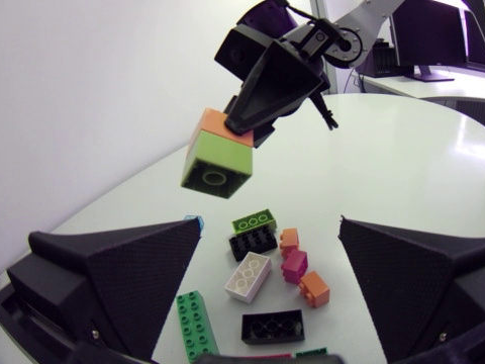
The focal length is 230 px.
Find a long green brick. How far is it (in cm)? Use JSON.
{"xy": [262, 218], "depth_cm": 34.9}
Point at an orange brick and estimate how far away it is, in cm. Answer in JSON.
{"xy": [313, 288], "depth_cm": 21.4}
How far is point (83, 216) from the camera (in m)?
0.47
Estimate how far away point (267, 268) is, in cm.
26.9
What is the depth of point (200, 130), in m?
0.12
